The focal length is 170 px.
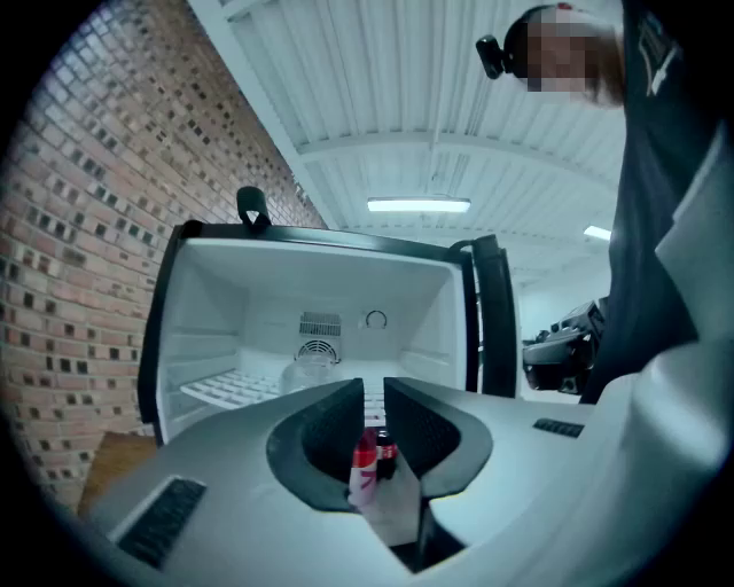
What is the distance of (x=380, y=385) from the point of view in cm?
34.9

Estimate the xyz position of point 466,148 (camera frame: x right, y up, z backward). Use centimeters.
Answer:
(89.9, 132.8, -119.8)

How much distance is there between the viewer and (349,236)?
7.64 inches

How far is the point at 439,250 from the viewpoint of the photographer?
21.0 cm

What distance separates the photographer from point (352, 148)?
1.391 metres

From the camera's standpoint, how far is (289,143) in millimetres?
1245

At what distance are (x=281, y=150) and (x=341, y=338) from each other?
1716 mm

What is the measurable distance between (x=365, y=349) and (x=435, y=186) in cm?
222.5

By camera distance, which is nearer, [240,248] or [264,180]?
[240,248]

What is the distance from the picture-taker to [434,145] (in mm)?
1238

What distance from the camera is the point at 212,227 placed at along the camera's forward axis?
6.68 inches

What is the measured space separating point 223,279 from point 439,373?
0.394 m

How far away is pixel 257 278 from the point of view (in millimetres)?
275

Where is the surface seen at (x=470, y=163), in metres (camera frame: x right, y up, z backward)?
(1.091, 1.379, -1.440)

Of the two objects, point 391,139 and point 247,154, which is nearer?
point 247,154

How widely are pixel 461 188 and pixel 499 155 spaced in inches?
26.25

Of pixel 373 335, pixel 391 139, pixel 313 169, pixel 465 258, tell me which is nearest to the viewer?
pixel 465 258
